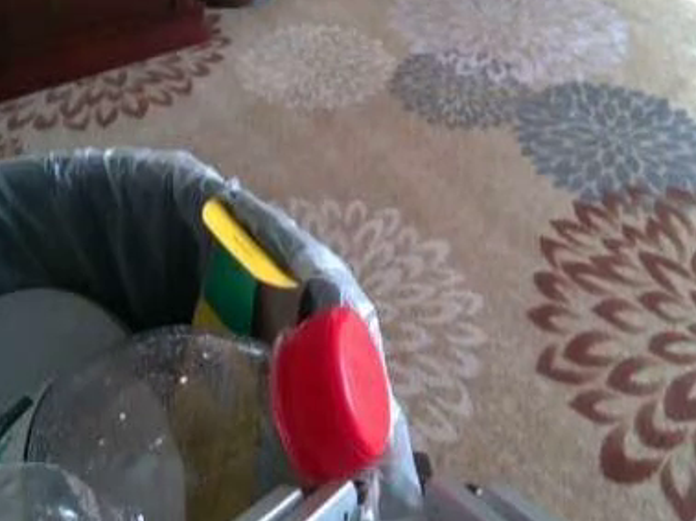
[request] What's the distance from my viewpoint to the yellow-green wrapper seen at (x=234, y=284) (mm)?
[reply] around 198 millimetres
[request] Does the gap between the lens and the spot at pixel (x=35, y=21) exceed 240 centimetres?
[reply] no
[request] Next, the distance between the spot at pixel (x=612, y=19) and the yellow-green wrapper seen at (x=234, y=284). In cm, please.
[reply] around 149.2 centimetres
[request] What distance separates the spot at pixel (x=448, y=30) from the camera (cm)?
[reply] around 140.9 centimetres
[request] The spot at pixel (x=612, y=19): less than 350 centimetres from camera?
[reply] yes
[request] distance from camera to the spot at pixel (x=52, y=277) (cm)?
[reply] around 22.1 centimetres
